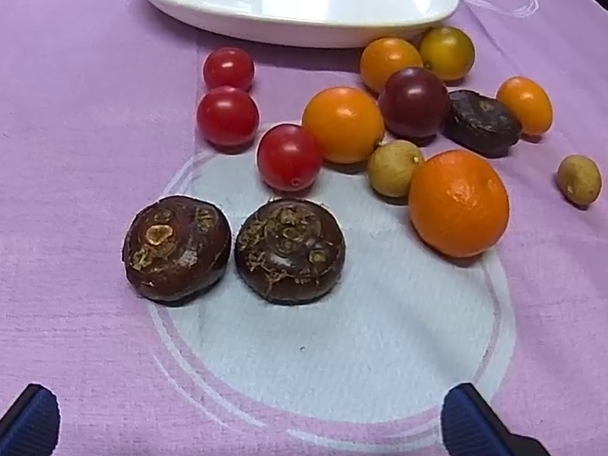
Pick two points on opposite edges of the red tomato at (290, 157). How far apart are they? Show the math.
True size ≈ 2.9 cm
Edge pixels: (256, 157), (322, 157)
Apparent size = 322 - 256 = 66 px
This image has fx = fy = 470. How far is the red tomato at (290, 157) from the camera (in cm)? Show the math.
Distance = focal length × true size / apparent size = 470 × 2.9 / 66 = 20.7 cm
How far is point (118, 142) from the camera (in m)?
0.23
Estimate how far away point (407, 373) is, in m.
0.16
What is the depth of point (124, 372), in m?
0.16
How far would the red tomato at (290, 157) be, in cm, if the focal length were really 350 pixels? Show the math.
Distance = focal length × true size / apparent size = 350 × 2.9 / 66 = 15.4 cm
